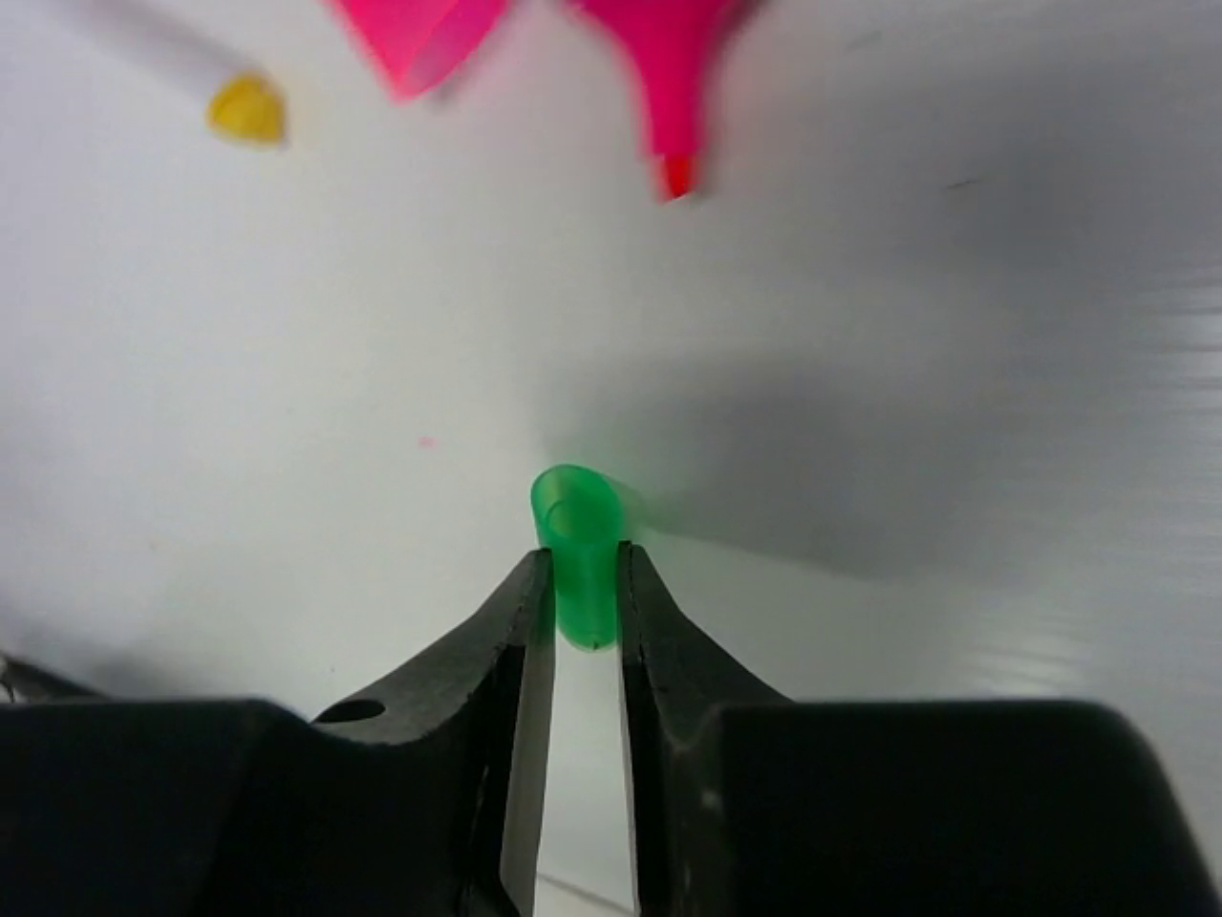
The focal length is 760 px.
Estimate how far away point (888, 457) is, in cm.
12.4
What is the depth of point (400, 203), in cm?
14.2
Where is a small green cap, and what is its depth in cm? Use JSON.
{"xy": [577, 554], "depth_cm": 14.5}
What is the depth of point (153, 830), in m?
0.031
